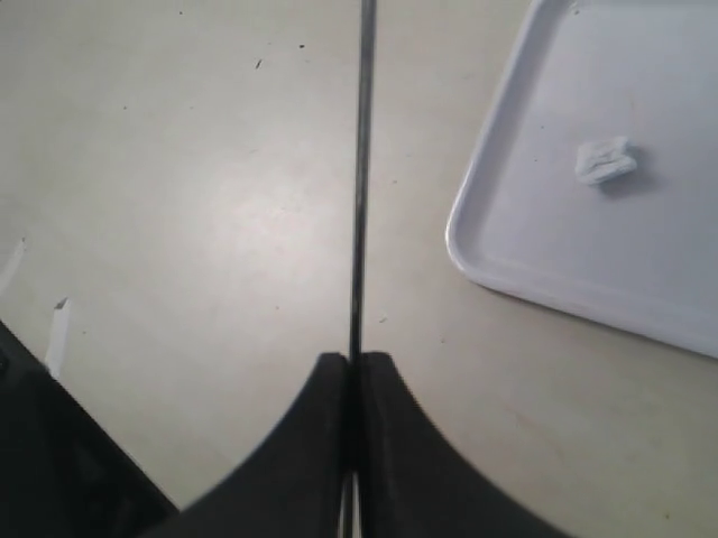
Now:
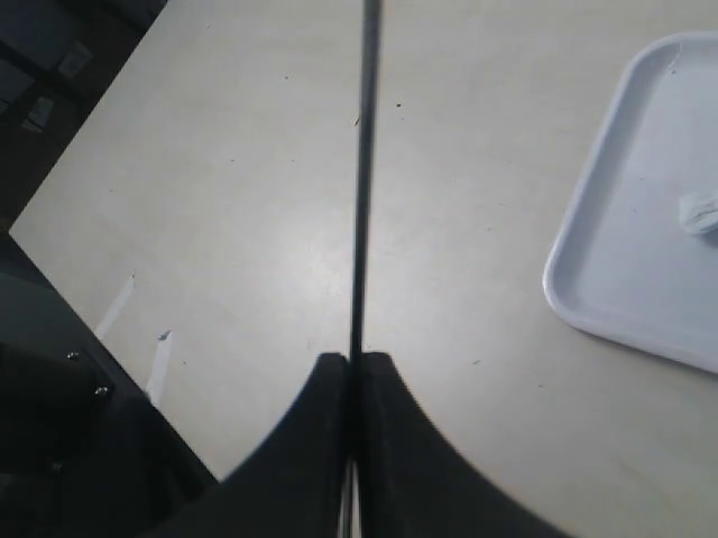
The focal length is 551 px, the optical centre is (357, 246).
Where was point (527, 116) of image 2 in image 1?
[433, 58]
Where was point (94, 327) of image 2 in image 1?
out of view
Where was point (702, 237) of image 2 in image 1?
[598, 186]
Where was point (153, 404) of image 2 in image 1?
[52, 376]
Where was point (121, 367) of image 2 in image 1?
[17, 338]
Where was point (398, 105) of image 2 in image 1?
[302, 47]
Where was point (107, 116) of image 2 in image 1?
out of view
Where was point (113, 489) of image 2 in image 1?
[17, 467]
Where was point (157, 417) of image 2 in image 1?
[58, 390]
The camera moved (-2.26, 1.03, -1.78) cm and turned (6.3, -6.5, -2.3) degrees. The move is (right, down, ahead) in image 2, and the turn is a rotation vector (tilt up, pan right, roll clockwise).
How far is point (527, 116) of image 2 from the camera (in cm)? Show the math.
Match in image 1: (433, 58)
Lens distortion: small
With the camera's turn undone = (433, 58) rotated by (-6.3, 6.5, 2.3) degrees = (501, 124)
Disparity in x = 501 − 527 = -26 px
Pixels from centre = 501 − 357 = 144 px
Depth = (focal length × move right − pixels from centre × move ahead) ÷ disparity = (551 × (-2.26) − 144 × (-1.78)) ÷ (-26) = (-1245.26 − (-256.32)) ÷ (-26) = -988.94 ÷ (-26) = 38.0 cm
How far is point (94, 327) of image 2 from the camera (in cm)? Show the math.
Match in image 1: out of view, so can't triangulate
Depth by eye ≈ 57.8 cm
